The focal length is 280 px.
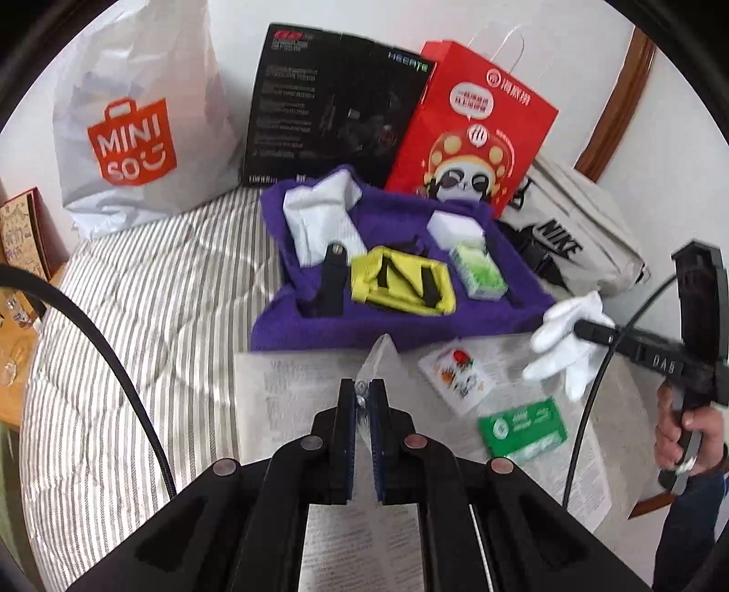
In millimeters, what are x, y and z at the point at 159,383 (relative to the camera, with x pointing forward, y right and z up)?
(165, -150, -51)

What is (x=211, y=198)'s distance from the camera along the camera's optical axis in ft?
0.985

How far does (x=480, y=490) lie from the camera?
62 millimetres

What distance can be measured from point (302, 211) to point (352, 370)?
0.163 metres

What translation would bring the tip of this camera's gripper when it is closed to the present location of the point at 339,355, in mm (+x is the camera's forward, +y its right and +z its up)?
(89, -16, 3)

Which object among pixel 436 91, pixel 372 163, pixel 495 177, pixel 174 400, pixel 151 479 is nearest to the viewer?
pixel 151 479

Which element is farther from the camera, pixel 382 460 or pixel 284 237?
pixel 284 237

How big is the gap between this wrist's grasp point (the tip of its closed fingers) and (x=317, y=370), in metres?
0.082

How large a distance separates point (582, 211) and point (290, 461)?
1.851ft

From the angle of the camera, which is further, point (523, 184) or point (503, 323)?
point (523, 184)

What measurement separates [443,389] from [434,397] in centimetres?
1.3

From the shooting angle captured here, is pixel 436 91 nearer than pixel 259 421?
No

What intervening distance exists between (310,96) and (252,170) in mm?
125

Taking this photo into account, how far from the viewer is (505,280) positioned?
0.364 metres

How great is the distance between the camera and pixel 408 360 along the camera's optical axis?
0.236 metres

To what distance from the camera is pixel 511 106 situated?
28.4cm

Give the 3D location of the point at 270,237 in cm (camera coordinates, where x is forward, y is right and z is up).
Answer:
(28.9, -9.9, 8.6)

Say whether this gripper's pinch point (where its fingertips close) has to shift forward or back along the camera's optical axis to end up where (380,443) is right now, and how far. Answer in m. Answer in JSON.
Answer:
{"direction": "back", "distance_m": 0.051}

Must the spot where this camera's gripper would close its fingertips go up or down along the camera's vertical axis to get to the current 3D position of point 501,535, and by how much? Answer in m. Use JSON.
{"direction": "down", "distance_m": 0.018}

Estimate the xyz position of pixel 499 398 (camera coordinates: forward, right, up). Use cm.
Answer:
(23.6, 13.3, -7.9)

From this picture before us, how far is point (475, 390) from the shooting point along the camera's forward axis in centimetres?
23.5

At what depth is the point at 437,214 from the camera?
0.358m

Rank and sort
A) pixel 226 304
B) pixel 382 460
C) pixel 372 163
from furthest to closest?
1. pixel 372 163
2. pixel 226 304
3. pixel 382 460

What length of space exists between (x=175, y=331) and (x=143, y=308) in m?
0.045

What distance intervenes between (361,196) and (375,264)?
0.136 meters

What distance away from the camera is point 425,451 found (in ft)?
0.237

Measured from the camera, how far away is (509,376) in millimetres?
256
